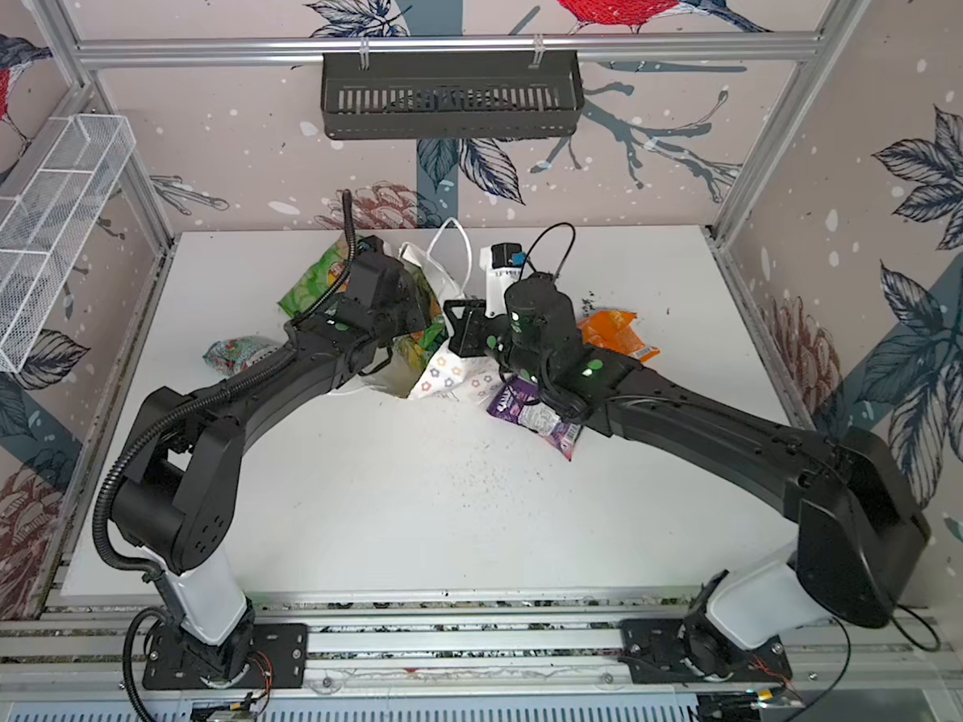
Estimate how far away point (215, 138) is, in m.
1.09
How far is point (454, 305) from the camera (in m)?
0.79
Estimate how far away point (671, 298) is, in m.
1.12
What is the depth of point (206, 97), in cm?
103.3
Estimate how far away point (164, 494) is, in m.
0.47
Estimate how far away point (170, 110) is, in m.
1.05
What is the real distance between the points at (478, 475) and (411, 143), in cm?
60.5
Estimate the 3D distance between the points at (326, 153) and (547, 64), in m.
0.44
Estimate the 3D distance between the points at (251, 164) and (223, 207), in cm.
13.2
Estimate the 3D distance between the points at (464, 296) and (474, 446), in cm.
28.4
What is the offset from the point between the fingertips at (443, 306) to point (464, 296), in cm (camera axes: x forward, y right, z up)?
-2.3, 2.7, 1.4
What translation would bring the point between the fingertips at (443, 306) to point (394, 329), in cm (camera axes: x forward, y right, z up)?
-3.1, -6.7, -3.0
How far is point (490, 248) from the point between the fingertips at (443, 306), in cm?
12.4
